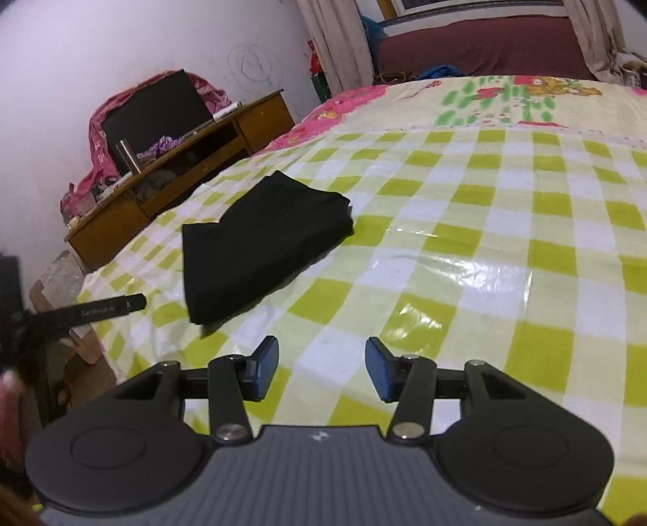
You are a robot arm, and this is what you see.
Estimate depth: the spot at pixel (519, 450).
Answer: 4 cm.
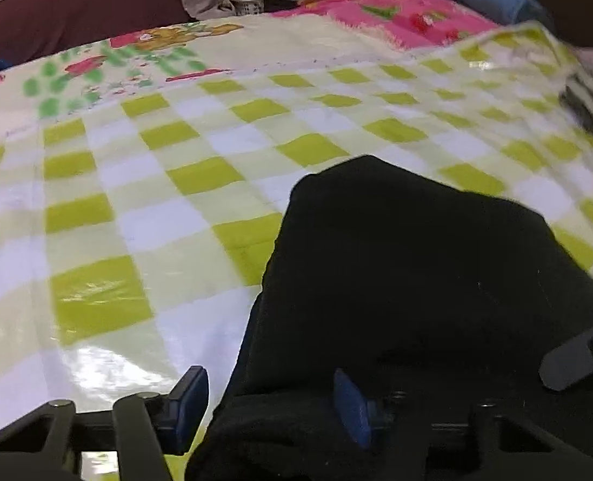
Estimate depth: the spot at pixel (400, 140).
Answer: 41 cm.
